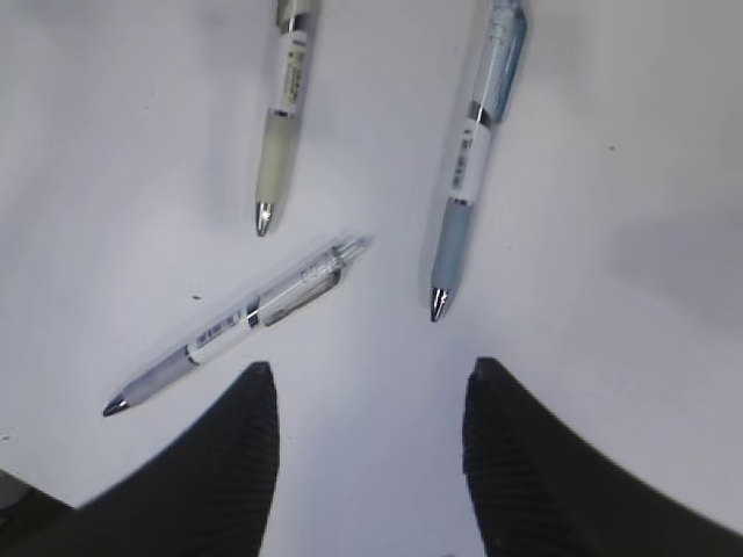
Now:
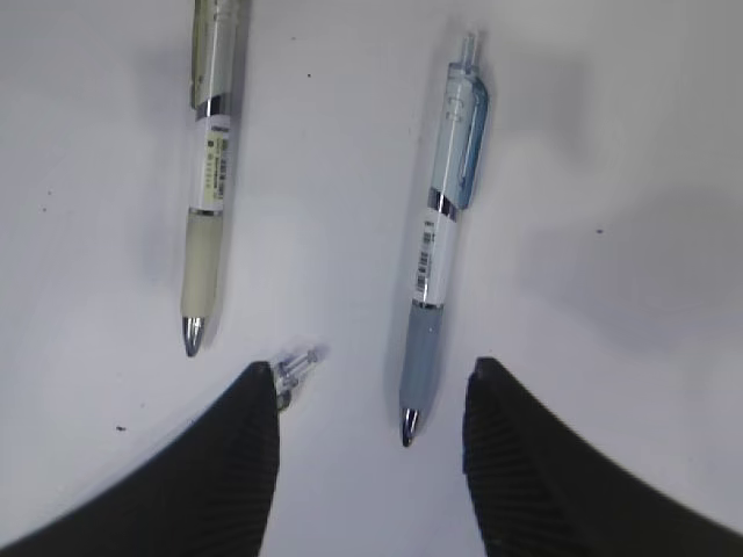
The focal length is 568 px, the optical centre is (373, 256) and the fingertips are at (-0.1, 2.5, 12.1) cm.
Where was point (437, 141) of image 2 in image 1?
[481, 59]
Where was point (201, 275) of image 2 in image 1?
[274, 166]
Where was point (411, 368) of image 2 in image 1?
[443, 254]
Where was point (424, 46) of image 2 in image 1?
out of view
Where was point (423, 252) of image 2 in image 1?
[460, 156]
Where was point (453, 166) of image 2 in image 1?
[492, 82]
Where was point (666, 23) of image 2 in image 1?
out of view
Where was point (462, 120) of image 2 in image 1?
[503, 43]
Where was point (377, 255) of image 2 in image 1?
[421, 159]
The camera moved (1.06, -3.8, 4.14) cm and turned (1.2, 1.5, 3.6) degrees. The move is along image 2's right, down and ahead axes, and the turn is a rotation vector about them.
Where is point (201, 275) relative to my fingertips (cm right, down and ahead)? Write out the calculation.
Match in image 1: (274, 166)
Lens distortion: small
With the camera's turn undone = (274, 166) rotated by (-1.2, -1.5, -3.6) degrees = (254, 185)
Disparity in y = 185 - 275 = -90 px
Pixels from centre = 185 - 256 = -71 px
Depth = (focal length * move down - pixels from centre * move ahead) / disparity = (568 * (-3.8) - (-71) * 4.14) / (-90) = (-2158.4 - (-293.94)) / (-90) = -1864.46 / (-90) = 20.7 cm
Right of the camera = (x - centre x) * depth / focal length = (201 - 373) * 20.7 / 568 = -6.3 cm
Down from the camera = (y - centre y) * depth / focal length = (275 - 256) * 20.7 / 568 = 0.7 cm
Offset = (right, down, depth) - fingertips = (-6.3, 0.7, 20.7) - (-0.1, 2.5, 12.1) = (-6.2, -1.8, 8.6) cm
Would the fingertips close on that exact spot? no
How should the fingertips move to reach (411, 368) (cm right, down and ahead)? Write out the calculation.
Match in image 1: (443, 254)
Lens distortion: small
With the camera's turn undone = (443, 254) rotated by (-1.2, -1.5, -3.6) degrees = (428, 262)
Disparity in y = 262 - 368 = -106 px
Pixels from centre = 262 - 256 = 6 px
Depth = (focal length * move down - pixels from centre * move ahead) / disparity = (568 * (-3.8) - 6 * 4.14) / (-106) = (-2158.4 - 24.84) / (-106) = -2183.24 / (-106) = 20.6 cm
Right of the camera = (x - centre x) * depth / focal length = (411 - 373) * 20.6 / 568 = 1.4 cm
Down from the camera = (y - centre y) * depth / focal length = (368 - 256) * 20.6 / 568 = 4.1 cm
Offset = (right, down, depth) - fingertips = (1.4, 4.1, 20.6) - (-0.1, 2.5, 12.1) = (1.5, 1.6, 8.5) cm
Would the fingertips close on that exact spot? no
